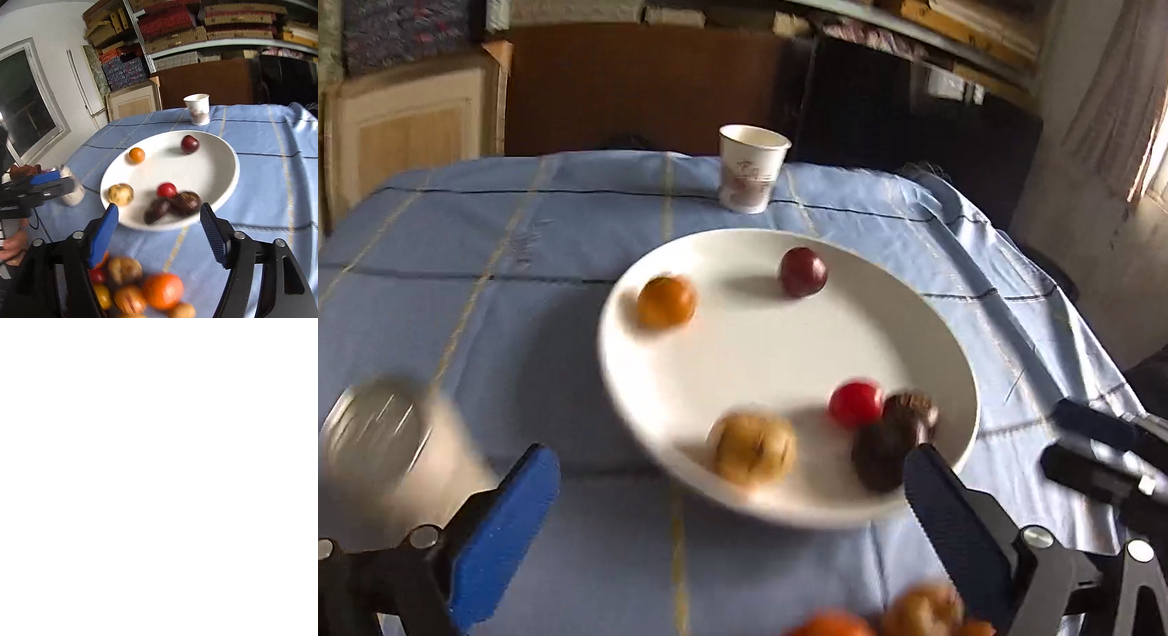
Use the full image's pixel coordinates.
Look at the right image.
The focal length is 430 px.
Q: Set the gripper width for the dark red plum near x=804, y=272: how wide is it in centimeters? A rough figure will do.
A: For the dark red plum near x=804, y=272, the width is 4 centimetres.
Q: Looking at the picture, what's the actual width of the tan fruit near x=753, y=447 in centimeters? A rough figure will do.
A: The true width of the tan fruit near x=753, y=447 is 4 centimetres.
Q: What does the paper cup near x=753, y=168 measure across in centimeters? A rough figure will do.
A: The breadth of the paper cup near x=753, y=168 is about 6 centimetres.
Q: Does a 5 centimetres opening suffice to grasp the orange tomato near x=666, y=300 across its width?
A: yes
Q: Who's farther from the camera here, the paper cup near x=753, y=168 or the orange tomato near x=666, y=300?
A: As for the paper cup near x=753, y=168 and the orange tomato near x=666, y=300, the farther away is the paper cup.
